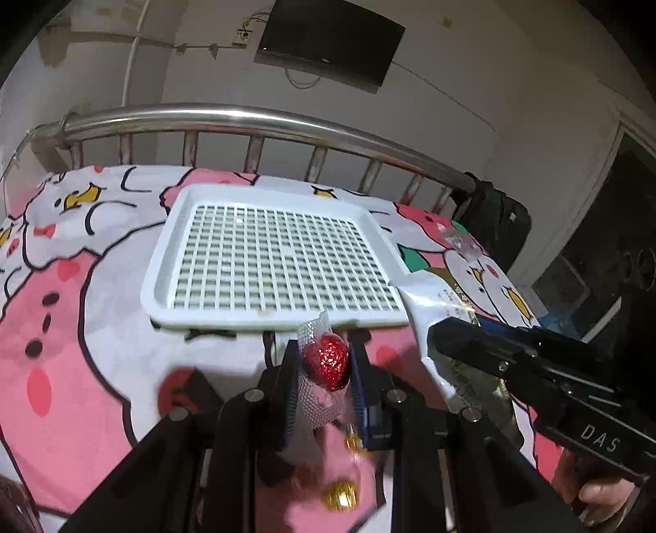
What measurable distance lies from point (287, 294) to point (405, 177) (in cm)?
174.0

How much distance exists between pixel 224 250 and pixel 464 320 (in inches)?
10.39

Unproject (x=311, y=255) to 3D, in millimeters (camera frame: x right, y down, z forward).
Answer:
(-16, -36, 331)

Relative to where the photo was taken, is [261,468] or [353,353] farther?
[261,468]

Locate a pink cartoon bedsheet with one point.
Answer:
[82, 328]

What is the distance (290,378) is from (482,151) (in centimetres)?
241.6

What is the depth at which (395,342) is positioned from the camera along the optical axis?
0.933 feet

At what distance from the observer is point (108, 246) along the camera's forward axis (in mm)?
229

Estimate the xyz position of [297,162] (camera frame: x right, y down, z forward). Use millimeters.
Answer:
(-166, -751, 1447)

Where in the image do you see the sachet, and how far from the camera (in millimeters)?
(435, 295), 116 millimeters

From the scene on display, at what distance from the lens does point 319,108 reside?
4.086 ft

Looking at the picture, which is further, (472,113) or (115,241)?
(472,113)

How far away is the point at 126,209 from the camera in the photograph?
27.9 cm

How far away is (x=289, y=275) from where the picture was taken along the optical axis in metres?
0.292

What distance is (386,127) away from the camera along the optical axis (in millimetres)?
1412

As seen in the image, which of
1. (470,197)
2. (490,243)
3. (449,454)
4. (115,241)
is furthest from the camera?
(490,243)

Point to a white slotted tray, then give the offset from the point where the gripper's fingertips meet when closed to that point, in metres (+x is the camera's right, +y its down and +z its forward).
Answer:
(164,267), offset (-0.161, -0.051, 0.089)

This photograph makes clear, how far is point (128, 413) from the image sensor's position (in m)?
0.136

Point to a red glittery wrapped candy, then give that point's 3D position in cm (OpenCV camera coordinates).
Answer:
(328, 361), at (0.2, 3.4, 10.6)

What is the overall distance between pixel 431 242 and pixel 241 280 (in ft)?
1.378

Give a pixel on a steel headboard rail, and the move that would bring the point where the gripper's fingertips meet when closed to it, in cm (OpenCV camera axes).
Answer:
(246, 119), offset (-14.4, -33.8, 25.2)

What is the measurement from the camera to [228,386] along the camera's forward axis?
190 mm
